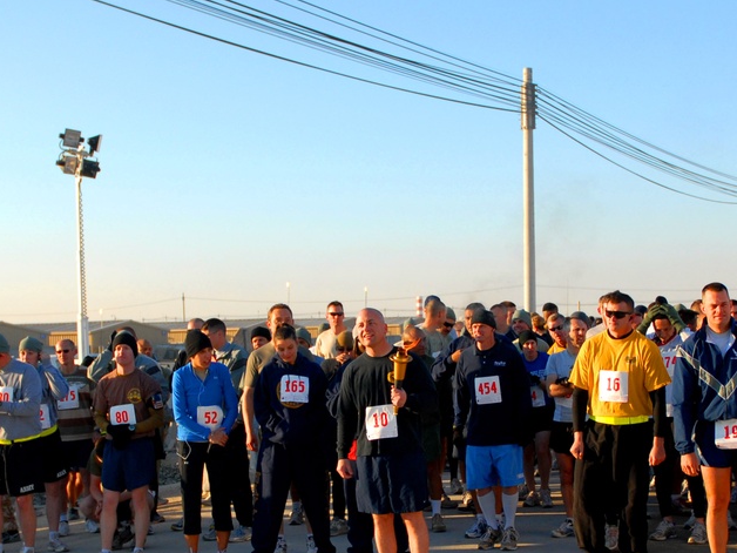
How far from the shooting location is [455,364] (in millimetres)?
9289

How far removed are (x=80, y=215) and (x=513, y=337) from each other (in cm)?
1497

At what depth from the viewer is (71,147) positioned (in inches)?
887

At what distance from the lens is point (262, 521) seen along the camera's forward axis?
8100 millimetres

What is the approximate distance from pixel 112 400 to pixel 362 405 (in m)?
2.79

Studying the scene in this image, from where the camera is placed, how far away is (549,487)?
11623 mm

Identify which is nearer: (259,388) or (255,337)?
(259,388)

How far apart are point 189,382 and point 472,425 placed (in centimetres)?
253

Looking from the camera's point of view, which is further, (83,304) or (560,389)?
(83,304)

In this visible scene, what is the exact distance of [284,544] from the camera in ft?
29.3

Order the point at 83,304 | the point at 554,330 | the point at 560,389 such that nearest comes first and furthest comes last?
the point at 560,389, the point at 554,330, the point at 83,304

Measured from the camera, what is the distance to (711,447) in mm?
6712

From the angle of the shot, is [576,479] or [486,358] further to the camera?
[486,358]

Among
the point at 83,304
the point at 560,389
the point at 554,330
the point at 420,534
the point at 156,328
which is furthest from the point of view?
the point at 156,328

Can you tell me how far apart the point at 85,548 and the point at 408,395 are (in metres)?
4.46

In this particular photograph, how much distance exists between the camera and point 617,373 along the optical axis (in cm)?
702

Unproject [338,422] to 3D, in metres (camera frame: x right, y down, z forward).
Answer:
(-0.23, 1.11, 7.35)

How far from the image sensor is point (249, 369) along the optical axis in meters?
9.14

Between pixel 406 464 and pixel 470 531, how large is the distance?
2.70 meters

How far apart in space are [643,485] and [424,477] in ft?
5.30

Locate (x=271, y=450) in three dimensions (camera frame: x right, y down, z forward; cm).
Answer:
(-81, 147, 815)

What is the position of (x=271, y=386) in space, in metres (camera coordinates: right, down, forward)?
(-0.82, 0.94, 8.24)

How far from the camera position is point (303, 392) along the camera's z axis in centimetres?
822
